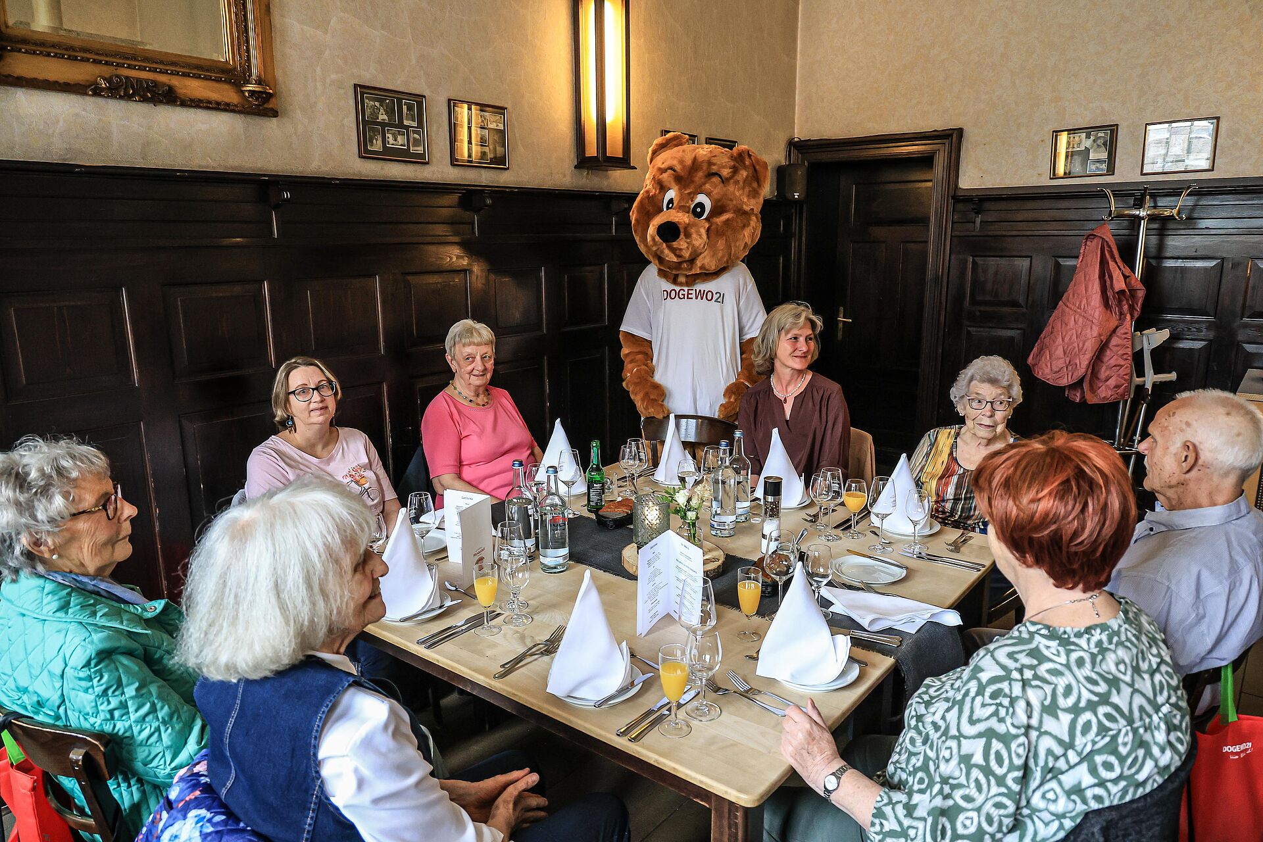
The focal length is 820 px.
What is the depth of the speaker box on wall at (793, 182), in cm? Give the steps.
Opposite edges: (791, 163), (791, 200)
Real size ≈ 26.1 cm
Size in the image = 200 − 163 = 37 px
Distance from the camera = focal length × real size / size in the image = 820 × 26.1 / 37 = 578.4 cm
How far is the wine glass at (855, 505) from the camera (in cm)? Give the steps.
Opposite edges: (854, 478), (854, 539)
Real size ≈ 18.1 cm
Size in the image = 539 − 478 = 61 px
Distance from the camera = focal length × real size / size in the image = 820 × 18.1 / 61 = 243.3 cm
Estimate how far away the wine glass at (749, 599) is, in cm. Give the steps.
Opposite edges: (749, 566), (749, 641)
Real size ≈ 17.2 cm
Size in the image = 641 − 566 = 75 px
Distance from the camera = focal length × real size / size in the image = 820 × 17.2 / 75 = 188.1 cm
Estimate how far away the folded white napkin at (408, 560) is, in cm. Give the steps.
Opposite edges: (401, 508), (416, 613)
Real size ≈ 26.0 cm
Size in the image = √((416 − 401)² + (613 − 508)²) = 106 px
Distance from the camera = focal length × real size / size in the image = 820 × 26.0 / 106 = 201.1 cm
